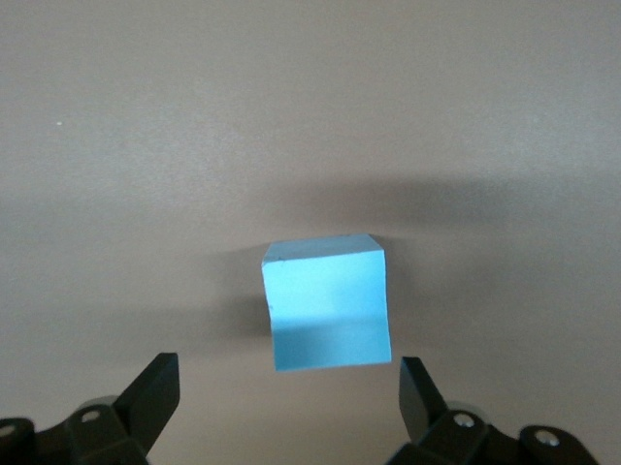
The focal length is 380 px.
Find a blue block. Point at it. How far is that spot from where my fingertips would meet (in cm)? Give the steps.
Where the fingertips would meet: at (289, 378), depth ≈ 16.4 cm
Blue block: at (324, 283), depth ≈ 18.0 cm
Forward = object depth − fingertip depth = 18.0 − 16.4 = 1.6 cm
Right of the fingertips ≈ 1.6 cm
Down from the fingertips ≈ -4.0 cm
Distance = √(forward² + right² + down²) = √(1.6² + 1.6² + (-4.0)²) = 4.6 cm
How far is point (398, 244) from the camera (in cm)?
23.7
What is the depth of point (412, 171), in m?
0.232
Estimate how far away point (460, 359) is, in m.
0.248
